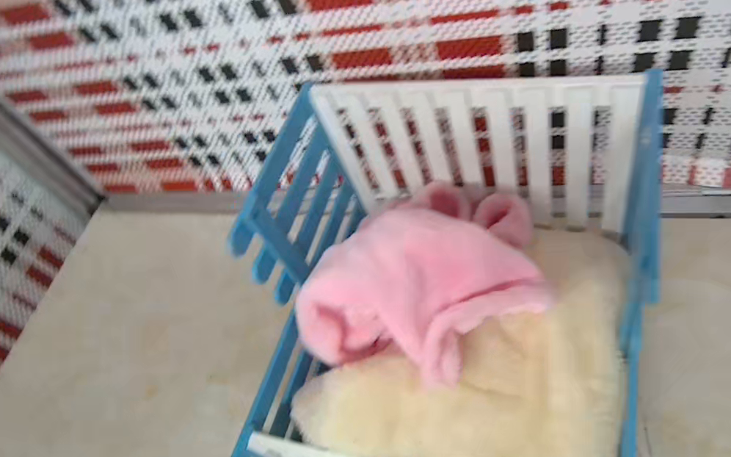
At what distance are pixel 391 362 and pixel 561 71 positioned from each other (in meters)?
0.304

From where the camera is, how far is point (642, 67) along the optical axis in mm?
448

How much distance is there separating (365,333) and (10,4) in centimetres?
51.8

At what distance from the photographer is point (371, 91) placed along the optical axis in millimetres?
438

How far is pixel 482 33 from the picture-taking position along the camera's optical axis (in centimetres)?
46.0

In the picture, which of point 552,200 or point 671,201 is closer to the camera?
point 552,200

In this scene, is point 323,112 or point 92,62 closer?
point 323,112

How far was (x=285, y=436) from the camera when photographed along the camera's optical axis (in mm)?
452

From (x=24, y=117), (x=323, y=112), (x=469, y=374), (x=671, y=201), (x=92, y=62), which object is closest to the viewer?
(x=469, y=374)

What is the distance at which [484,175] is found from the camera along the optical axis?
47.9 cm

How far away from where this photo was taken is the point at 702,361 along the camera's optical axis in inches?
16.81

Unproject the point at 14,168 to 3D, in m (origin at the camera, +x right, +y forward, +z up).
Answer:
(-0.510, 0.774, 0.080)

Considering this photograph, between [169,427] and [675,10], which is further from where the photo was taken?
[169,427]

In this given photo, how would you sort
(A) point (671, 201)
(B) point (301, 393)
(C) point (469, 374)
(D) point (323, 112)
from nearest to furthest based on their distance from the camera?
1. (C) point (469, 374)
2. (B) point (301, 393)
3. (D) point (323, 112)
4. (A) point (671, 201)

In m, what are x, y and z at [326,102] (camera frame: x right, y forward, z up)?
(-0.033, 0.466, 0.108)

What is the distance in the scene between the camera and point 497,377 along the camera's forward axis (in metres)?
0.376

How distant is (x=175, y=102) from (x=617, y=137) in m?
0.504

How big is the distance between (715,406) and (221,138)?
61.1 centimetres

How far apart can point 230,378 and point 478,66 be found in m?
0.419

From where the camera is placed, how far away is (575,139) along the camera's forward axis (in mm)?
399

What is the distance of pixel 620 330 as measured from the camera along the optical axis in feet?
1.200

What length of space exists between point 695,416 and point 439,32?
39.8 centimetres

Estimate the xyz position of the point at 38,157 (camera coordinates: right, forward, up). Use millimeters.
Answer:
(-484, 787, 98)
